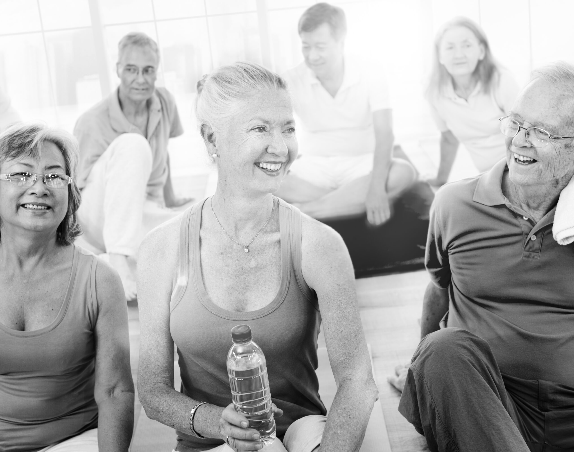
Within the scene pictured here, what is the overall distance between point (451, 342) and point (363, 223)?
1.95m

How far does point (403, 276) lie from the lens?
133 inches

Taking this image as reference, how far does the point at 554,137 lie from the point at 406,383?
0.78 meters

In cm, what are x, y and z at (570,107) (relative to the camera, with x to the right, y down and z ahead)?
(78, -33, 164)

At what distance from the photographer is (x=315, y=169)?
3.23 meters

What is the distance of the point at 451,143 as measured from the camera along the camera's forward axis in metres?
3.27

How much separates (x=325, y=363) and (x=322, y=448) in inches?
48.2

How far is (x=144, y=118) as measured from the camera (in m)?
3.12

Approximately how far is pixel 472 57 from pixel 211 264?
7.20 feet

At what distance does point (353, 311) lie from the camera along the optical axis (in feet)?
4.89

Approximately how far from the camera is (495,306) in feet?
5.61

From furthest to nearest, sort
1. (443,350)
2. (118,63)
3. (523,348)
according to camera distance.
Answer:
(118,63)
(523,348)
(443,350)

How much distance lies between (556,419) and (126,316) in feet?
3.88

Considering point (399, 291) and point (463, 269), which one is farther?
point (399, 291)

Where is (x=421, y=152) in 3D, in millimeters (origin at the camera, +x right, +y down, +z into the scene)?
(735, -403, 3283)

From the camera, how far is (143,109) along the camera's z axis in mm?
3113

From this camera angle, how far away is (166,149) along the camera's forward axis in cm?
316

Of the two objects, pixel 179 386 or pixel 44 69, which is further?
pixel 44 69

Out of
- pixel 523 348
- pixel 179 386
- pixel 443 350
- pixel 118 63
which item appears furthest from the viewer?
pixel 118 63

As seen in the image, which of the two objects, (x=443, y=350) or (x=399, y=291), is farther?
(x=399, y=291)

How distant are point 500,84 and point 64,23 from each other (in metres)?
2.28

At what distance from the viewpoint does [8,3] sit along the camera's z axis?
3053 mm

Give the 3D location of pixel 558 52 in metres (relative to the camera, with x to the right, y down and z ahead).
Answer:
(1.45, -0.93, 3.21)
